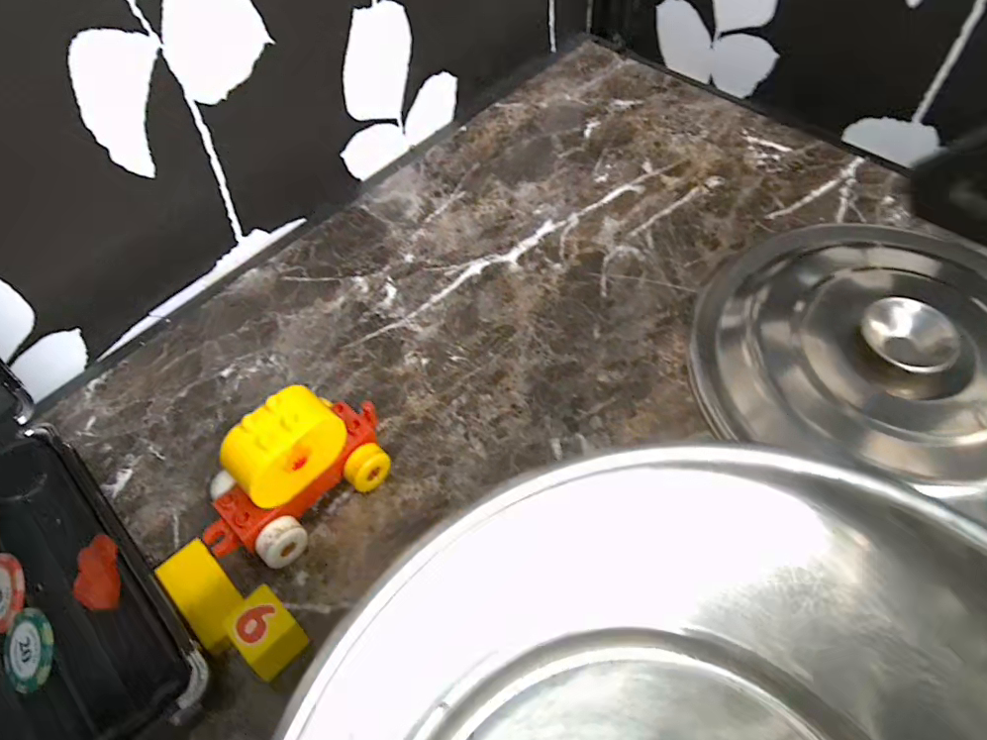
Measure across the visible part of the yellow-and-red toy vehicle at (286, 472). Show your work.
Real size ≈ 6.2 cm
Opposite edges: (240, 420), (315, 504)
Size in pixels = sqrt((315 - 240)^2 + (504 - 420)^2) = 113 px
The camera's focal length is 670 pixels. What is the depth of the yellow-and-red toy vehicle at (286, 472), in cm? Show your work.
Distance from the camera = focal length * real size / size in pixels = 670 * 6.2 / 113 = 36.8 cm
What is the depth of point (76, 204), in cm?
44.3
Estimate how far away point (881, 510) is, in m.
0.209
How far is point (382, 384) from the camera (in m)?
0.456
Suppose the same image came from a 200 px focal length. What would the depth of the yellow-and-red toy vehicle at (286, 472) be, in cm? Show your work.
Distance from the camera = focal length * real size / size in pixels = 200 * 6.2 / 113 = 11.0 cm
